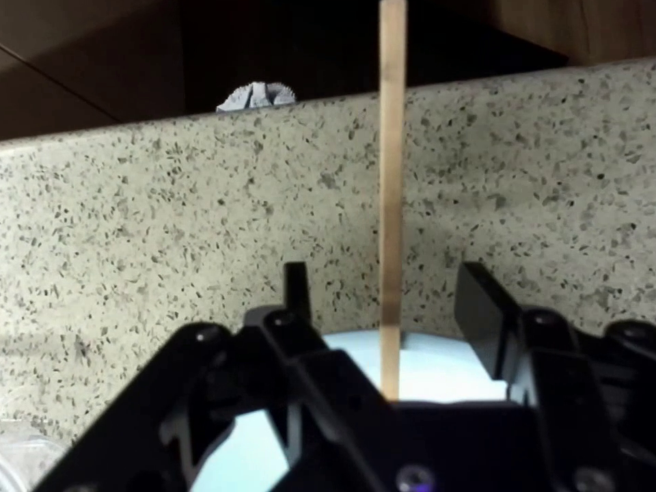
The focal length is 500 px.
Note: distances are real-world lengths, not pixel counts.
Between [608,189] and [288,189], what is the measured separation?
0.150 meters

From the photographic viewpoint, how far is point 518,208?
0.244 metres

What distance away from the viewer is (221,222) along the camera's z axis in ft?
0.850

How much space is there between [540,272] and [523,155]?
2.22 inches

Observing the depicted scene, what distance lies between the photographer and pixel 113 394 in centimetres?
25.7

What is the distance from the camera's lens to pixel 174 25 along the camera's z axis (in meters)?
1.006

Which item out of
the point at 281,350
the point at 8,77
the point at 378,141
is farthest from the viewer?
the point at 8,77

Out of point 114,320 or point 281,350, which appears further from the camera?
point 114,320

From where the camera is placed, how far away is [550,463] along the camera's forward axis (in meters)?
0.076

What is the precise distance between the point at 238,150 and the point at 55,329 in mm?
139

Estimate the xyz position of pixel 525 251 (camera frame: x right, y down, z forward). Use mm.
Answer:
(92, 2, 242)

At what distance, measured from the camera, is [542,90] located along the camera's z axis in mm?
248

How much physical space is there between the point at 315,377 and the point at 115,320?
0.200 metres

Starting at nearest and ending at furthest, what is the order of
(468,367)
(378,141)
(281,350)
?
(281,350)
(468,367)
(378,141)

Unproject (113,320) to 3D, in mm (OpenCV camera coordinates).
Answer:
(-114, 40, 261)

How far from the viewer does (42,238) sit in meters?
0.269

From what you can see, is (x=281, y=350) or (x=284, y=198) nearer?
(x=281, y=350)

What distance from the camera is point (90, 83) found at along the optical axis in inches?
26.84

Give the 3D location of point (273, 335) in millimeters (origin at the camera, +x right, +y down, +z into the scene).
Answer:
(-13, 21, 119)

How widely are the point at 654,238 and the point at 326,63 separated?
936 millimetres

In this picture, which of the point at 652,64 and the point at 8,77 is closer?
the point at 652,64

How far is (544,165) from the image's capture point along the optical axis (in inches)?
9.62

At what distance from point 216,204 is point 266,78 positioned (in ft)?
2.909
